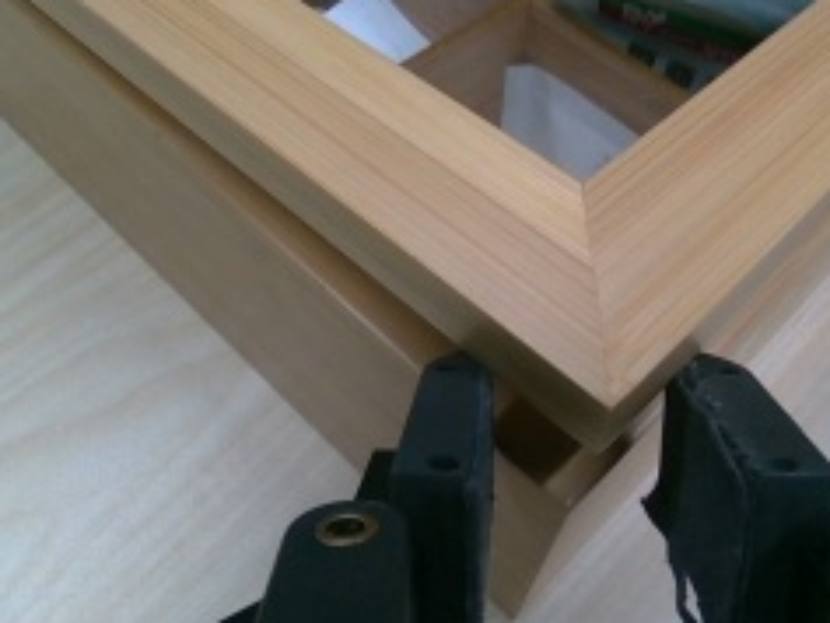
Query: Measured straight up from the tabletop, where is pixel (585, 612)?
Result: 0 mm.
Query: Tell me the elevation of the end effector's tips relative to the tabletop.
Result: 73 mm.
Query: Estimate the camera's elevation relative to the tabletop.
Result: 174 mm.
